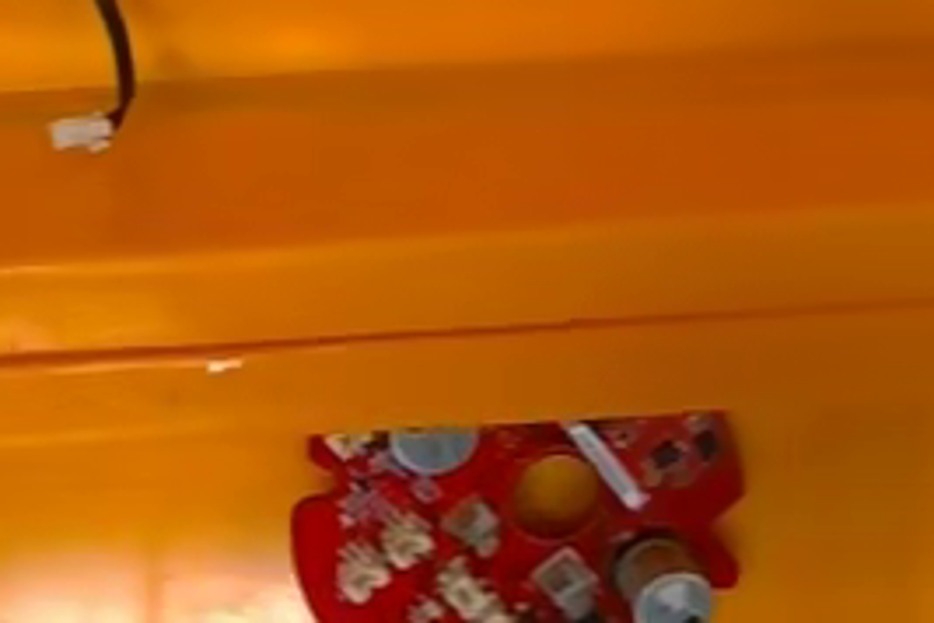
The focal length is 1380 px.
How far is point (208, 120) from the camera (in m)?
0.24
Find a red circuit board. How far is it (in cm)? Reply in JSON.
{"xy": [460, 589], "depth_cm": 27.3}
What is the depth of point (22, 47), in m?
0.25
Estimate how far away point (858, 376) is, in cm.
20.4
